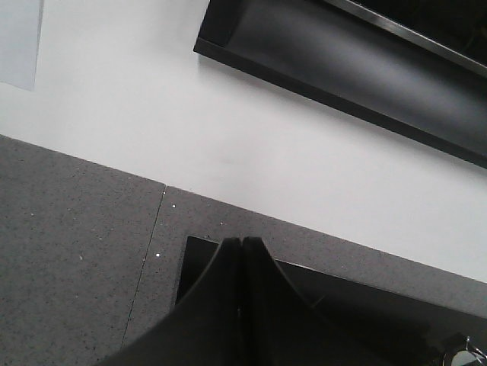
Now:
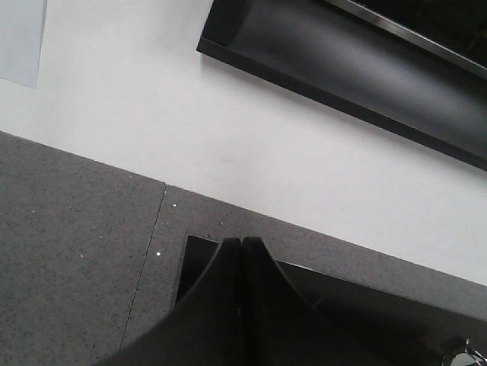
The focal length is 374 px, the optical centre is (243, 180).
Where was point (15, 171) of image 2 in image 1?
[14, 173]
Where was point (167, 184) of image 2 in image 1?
[166, 185]
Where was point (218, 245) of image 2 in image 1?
[217, 245]
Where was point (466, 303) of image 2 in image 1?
[467, 301]
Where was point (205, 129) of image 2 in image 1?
[203, 129]
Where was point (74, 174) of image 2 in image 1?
[73, 176]
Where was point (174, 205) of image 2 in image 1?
[173, 206]
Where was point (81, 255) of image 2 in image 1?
[81, 257]
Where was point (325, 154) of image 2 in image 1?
[324, 153]
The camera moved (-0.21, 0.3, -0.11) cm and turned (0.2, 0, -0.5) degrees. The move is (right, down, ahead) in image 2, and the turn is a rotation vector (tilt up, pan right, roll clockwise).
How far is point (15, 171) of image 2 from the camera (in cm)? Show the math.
In image 1: (14, 173)
Lens distortion: small
With the camera's turn undone = (14, 173) rotated by (-0.2, 0, 0.5) degrees = (14, 172)
Disparity in x = 14 − 15 = -1 px, too small to triangulate
Depth ≈ 60.4 cm
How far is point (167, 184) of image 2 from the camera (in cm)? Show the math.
In image 1: (166, 185)
Lens distortion: small
With the camera's turn undone = (166, 185) rotated by (-0.2, 0, 0.5) degrees = (166, 186)
Disparity in y = 186 − 184 = 2 px, too small to triangulate
Depth ≈ 70.8 cm
